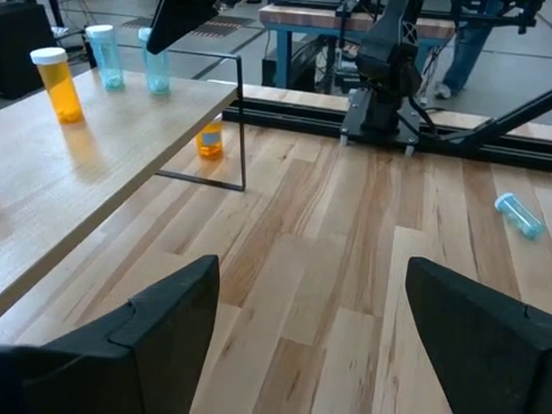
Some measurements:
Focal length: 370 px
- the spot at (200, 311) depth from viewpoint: 9 cm.
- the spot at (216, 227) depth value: 46 cm.
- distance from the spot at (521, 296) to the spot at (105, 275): 43 cm.
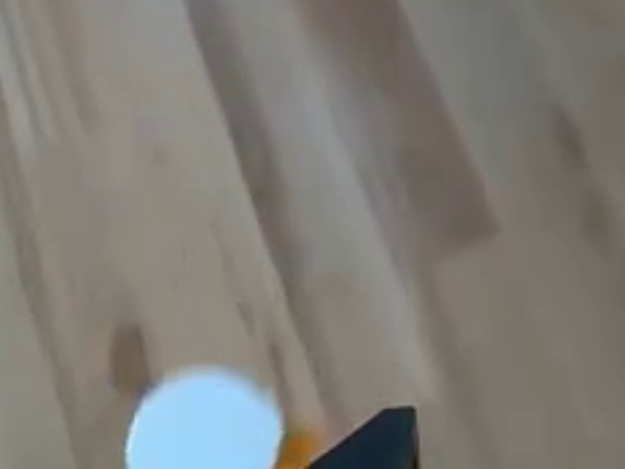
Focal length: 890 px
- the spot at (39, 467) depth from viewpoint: 36 cm.
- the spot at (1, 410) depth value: 37 cm.
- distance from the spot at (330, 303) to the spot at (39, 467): 13 cm.
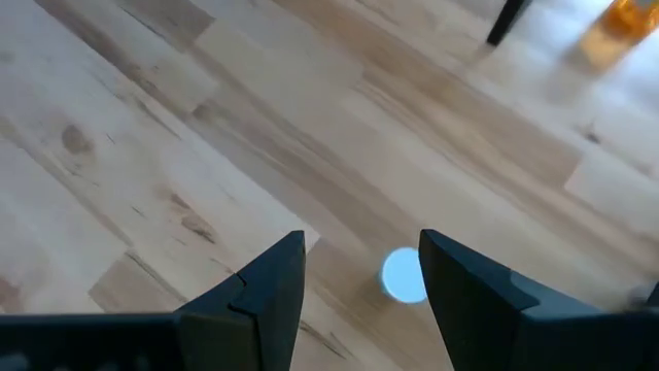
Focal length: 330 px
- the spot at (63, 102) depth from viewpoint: 27 cm.
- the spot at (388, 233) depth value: 23 cm.
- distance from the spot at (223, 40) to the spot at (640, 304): 36 cm.
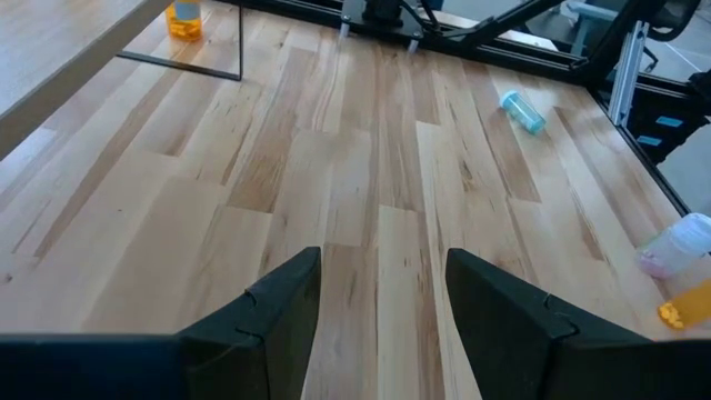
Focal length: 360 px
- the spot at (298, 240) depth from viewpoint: 28 cm.
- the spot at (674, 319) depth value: 30 cm.
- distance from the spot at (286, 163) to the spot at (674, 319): 36 cm.
